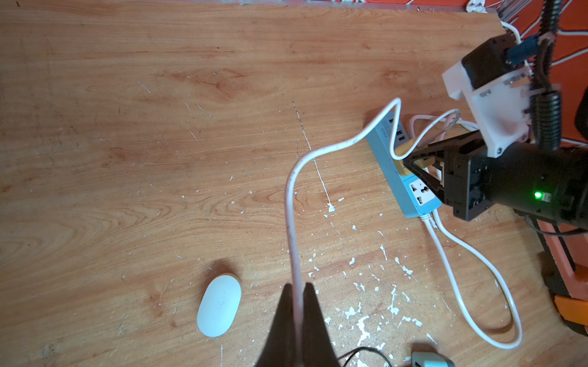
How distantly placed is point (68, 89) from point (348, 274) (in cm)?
45.4

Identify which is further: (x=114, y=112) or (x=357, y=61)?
(x=357, y=61)

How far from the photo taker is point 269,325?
0.259m

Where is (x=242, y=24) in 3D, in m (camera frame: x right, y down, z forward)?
(-0.097, -0.253, 0.361)

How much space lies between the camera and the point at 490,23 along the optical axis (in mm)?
505

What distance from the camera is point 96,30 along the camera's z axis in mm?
308

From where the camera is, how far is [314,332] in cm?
6.6

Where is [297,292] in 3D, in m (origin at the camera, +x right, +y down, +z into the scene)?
(0.000, 0.045, 0.086)

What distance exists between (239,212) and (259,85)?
0.195 meters

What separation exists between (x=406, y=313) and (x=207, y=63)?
1.531 feet

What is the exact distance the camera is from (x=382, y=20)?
43.2 centimetres

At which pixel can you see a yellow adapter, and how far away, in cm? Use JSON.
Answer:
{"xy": [406, 149], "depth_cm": 29.9}

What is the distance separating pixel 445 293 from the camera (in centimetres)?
31.4

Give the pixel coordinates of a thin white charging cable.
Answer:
(291, 206)

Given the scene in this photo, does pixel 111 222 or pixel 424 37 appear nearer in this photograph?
pixel 111 222

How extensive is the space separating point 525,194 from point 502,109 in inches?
2.89

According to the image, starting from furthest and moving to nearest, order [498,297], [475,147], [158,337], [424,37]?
1. [424,37]
2. [498,297]
3. [158,337]
4. [475,147]

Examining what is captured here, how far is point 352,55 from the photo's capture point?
0.393 metres

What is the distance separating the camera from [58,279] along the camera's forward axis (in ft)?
0.752
